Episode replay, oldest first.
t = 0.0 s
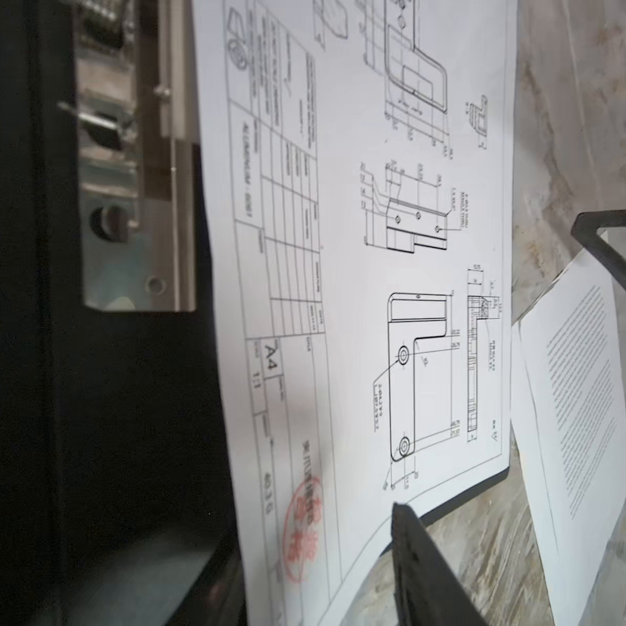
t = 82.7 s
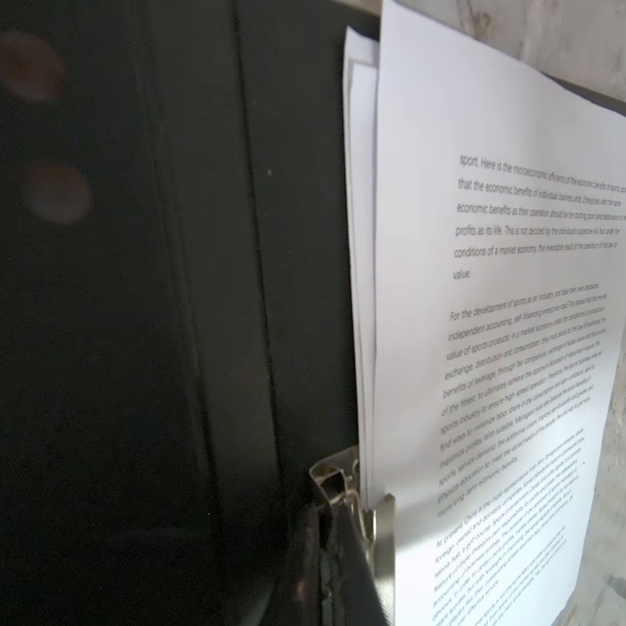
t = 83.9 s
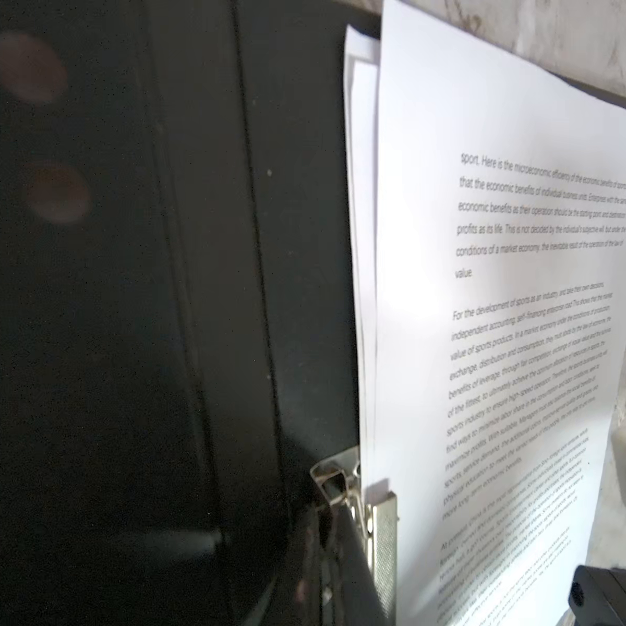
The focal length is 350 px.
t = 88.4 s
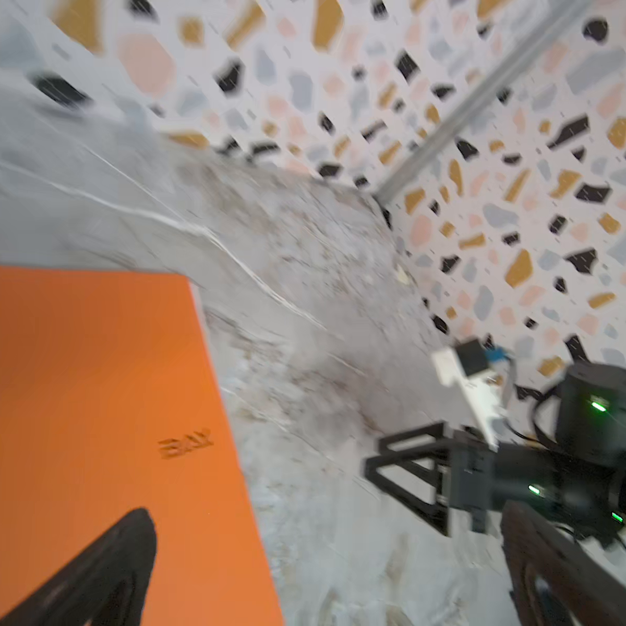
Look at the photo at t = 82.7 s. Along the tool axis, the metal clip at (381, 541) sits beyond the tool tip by 0.013 m.
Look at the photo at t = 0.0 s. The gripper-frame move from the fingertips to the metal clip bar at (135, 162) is 0.047 m to the left, 0.083 m up and 0.036 m forward.
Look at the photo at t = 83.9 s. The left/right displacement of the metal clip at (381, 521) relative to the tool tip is 0.018 m to the right.
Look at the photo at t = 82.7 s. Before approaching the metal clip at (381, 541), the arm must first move 0.019 m to the right and 0.023 m down.
